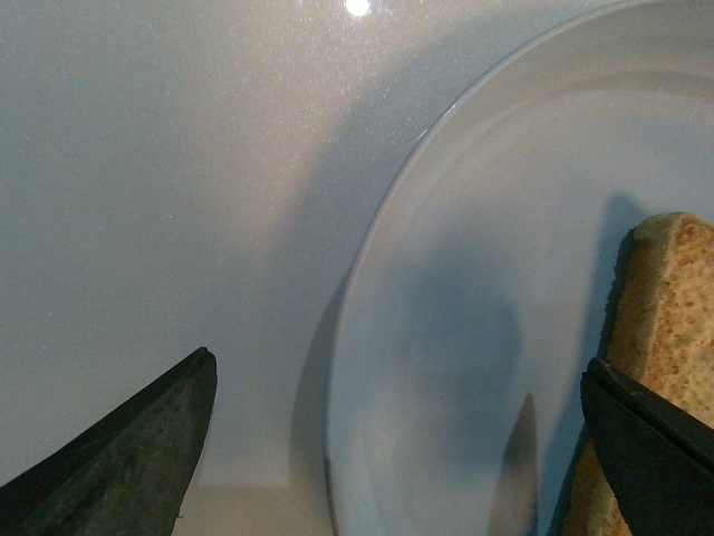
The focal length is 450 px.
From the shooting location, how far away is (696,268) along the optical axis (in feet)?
0.358

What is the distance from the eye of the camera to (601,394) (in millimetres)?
92

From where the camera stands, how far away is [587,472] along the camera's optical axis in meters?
0.114

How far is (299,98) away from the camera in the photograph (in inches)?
4.54

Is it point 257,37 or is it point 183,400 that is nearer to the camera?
point 183,400

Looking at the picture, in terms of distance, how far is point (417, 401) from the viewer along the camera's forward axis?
113 mm

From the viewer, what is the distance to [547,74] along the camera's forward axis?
111mm

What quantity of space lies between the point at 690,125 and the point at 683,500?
0.104m

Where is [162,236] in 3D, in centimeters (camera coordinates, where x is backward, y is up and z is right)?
(-11.2, 1.0, -4.9)

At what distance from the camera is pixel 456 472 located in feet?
0.378

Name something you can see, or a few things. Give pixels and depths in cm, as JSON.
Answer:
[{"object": "bread", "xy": [669, 302], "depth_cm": 10.8}]

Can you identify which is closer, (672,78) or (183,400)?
(183,400)

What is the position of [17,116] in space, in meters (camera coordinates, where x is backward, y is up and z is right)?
(-0.108, 0.038, -0.083)

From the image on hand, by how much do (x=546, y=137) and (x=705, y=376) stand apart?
0.236 ft

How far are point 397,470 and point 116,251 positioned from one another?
0.293 ft

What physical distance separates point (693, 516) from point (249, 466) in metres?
0.091

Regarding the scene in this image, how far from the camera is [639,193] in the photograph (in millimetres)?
124
